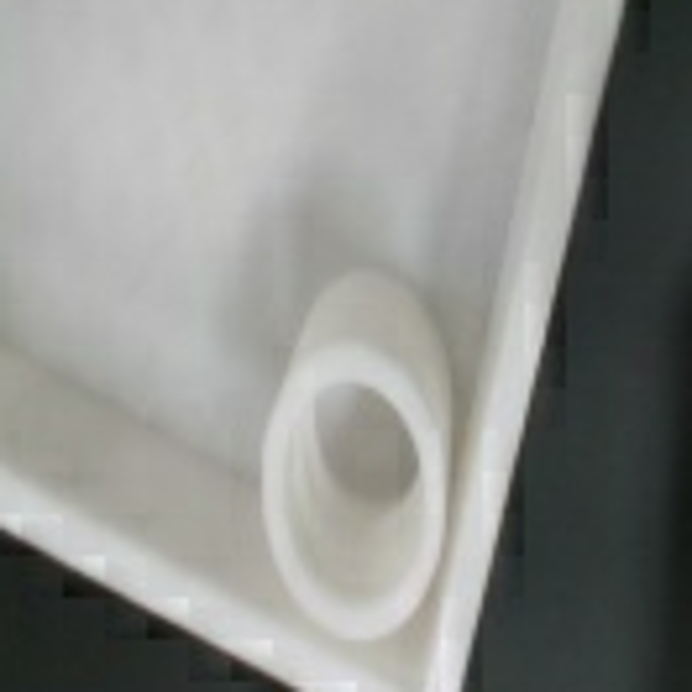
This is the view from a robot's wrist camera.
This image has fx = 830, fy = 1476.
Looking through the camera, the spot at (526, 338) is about 141 millimetres away.
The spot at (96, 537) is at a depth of 158 millimetres.
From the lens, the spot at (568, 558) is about 178 millimetres away.
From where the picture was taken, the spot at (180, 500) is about 169 millimetres away.
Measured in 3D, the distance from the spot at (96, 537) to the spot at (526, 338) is 81 millimetres.
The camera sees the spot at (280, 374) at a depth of 174 millimetres.
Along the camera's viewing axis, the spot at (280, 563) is 155 millimetres out.
